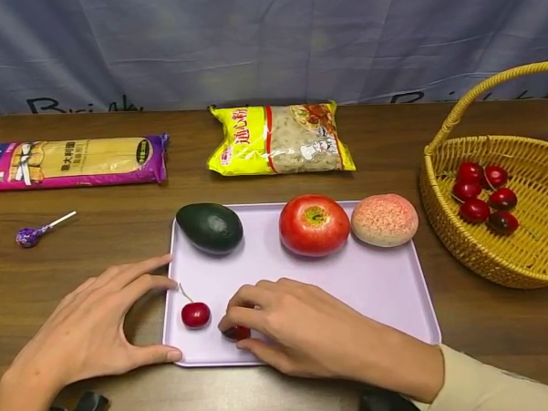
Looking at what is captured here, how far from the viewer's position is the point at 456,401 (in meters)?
0.381

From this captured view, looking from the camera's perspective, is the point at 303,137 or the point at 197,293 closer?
the point at 197,293

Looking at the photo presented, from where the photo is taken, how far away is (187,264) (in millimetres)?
538

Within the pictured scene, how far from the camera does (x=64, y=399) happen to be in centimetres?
43.7

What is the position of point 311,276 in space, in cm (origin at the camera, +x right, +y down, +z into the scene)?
(4.6, 9.8, 55.6)

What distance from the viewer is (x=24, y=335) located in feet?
1.616

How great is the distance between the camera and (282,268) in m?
0.552

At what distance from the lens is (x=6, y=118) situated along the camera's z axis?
0.670m

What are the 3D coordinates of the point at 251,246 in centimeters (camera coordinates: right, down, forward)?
(-3.0, 5.8, 55.4)

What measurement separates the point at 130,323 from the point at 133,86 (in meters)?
0.380

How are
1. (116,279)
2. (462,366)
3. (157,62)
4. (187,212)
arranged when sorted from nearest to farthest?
(462,366) < (116,279) < (187,212) < (157,62)

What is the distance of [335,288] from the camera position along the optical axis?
0.559 meters

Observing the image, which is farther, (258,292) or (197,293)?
(197,293)

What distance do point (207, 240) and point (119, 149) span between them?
0.719ft

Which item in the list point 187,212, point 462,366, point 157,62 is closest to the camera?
point 462,366

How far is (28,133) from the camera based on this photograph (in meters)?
0.635

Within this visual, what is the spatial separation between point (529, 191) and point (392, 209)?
0.747 feet

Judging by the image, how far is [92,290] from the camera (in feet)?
1.512

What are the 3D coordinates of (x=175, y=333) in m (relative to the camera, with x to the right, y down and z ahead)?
(-0.111, 0.160, 0.493)

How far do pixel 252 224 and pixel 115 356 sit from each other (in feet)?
0.759

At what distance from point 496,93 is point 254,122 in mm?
413

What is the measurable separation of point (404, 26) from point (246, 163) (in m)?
0.295

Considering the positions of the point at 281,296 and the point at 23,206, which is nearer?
the point at 281,296
